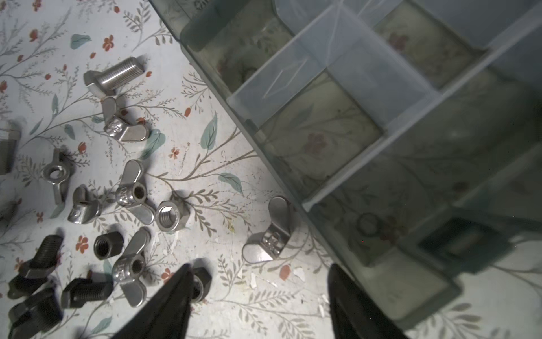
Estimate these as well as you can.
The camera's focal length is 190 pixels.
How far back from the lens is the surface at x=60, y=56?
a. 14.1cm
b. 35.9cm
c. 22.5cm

c

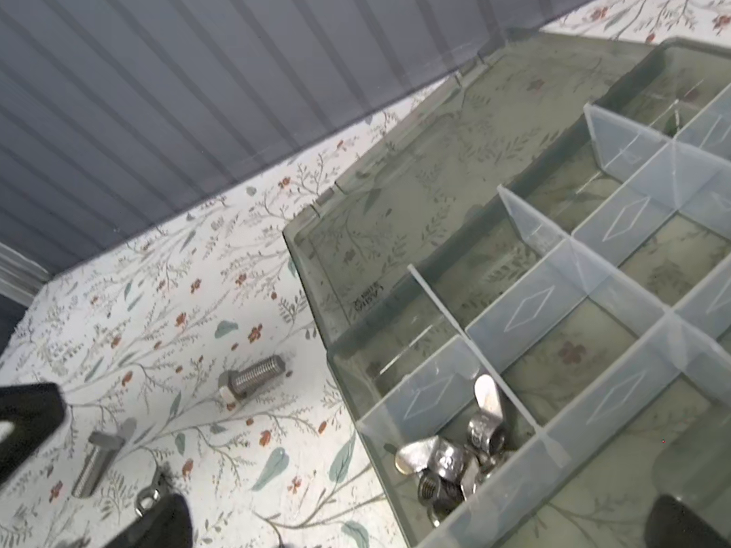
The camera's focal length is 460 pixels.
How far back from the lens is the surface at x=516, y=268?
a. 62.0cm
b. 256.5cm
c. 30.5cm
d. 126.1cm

c

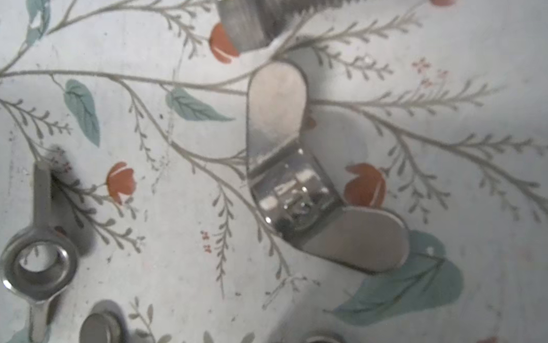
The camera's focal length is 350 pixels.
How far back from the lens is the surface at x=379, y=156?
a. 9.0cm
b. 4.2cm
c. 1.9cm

a

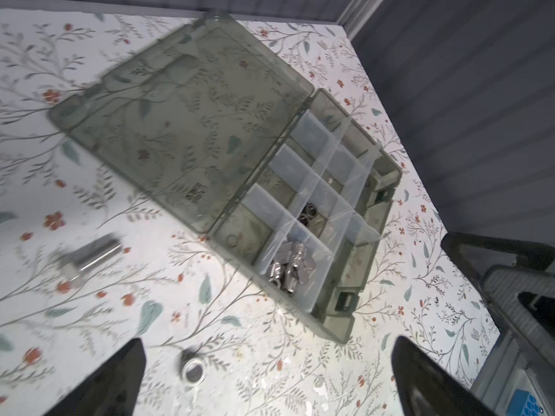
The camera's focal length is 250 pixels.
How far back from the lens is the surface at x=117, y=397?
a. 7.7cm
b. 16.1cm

a

